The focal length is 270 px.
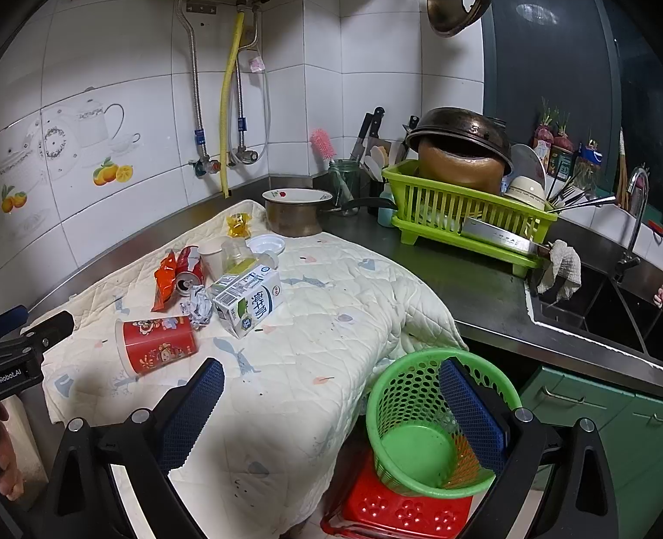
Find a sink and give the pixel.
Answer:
[607, 311]

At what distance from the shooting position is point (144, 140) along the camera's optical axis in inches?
17.24

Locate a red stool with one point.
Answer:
(400,515)

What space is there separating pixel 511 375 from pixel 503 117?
0.799 meters

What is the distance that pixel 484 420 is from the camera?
6.6 cm

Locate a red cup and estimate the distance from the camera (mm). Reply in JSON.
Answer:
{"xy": [157, 343], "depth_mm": 296}

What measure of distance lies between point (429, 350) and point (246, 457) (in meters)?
0.351

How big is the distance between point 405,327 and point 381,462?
251 mm

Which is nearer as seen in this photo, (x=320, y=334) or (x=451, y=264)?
(x=320, y=334)

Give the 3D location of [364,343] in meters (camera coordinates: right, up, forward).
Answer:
(0.049, -0.108, 0.377)

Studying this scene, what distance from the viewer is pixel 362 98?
77.9 centimetres

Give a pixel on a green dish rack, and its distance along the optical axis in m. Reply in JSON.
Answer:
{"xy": [465, 211], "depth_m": 0.532}

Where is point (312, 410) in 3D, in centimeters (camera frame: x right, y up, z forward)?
(-2.3, -16.7, 28.4)

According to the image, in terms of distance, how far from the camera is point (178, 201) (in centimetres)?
57.8

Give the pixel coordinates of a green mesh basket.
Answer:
(430, 428)

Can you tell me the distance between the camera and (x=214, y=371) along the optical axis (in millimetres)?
100

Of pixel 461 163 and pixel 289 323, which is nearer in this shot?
pixel 289 323

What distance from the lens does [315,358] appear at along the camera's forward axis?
1.150 feet

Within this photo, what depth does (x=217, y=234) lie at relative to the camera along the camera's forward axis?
2.193ft

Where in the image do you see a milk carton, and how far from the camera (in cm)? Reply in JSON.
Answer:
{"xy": [248, 305], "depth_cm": 37.7}

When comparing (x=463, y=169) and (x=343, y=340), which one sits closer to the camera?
(x=343, y=340)

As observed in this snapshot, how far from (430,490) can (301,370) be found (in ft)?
0.793

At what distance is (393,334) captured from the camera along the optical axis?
0.442 metres
